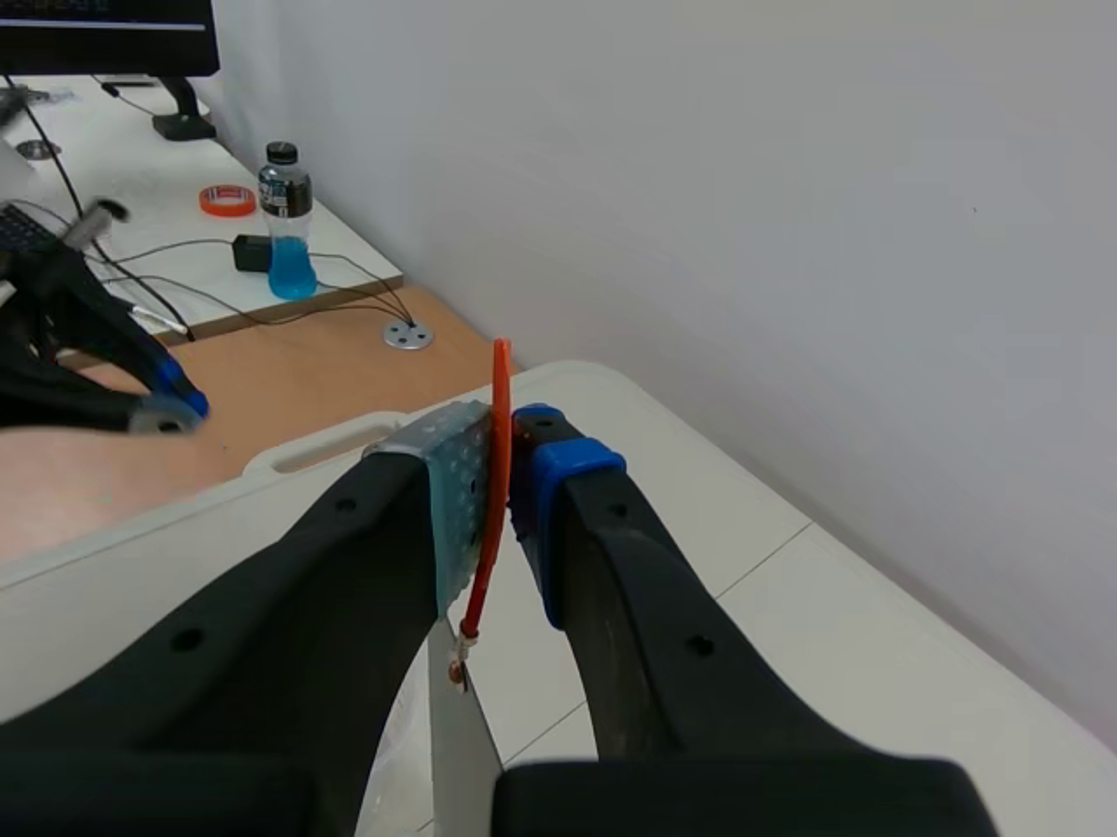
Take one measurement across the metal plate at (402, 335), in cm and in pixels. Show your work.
Actual span ≈ 7.4 cm
Opposite edges: (383, 333), (433, 337)
Span in the image = √((433 - 383)² + (337 - 333)²) = 50 px
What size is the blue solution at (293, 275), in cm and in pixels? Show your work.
Actual span ≈ 9.0 cm
Opposite edges: (293, 238), (293, 299)
Span in the image = 299 - 238 = 61 px
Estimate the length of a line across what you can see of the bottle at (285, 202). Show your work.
Actual span ≈ 22.4 cm
Opposite edges: (282, 141), (291, 298)
Span in the image = √((291 - 282)² + (298 - 141)²) = 157 px
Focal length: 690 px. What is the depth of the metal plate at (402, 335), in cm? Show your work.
Depth = focal length × actual span / span in the image = 690 × 7.4 / 50 = 102.1 cm
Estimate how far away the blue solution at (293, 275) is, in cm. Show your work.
Depth = focal length × actual span / span in the image = 690 × 9.0 / 61 = 101.8 cm
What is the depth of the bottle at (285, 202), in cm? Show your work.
Depth = focal length × actual span / span in the image = 690 × 22.4 / 157 = 98.4 cm
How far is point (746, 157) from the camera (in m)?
0.633
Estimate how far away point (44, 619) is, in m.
0.383
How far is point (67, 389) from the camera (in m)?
0.275
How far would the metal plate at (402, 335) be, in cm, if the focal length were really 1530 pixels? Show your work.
Depth = focal length × actual span / span in the image = 1530 × 7.4 / 50 = 226.4 cm
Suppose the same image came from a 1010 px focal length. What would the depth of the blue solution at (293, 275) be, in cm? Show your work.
Depth = focal length × actual span / span in the image = 1010 × 9.0 / 61 = 149.0 cm
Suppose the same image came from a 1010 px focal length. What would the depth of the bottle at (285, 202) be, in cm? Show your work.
Depth = focal length × actual span / span in the image = 1010 × 22.4 / 157 = 144.1 cm
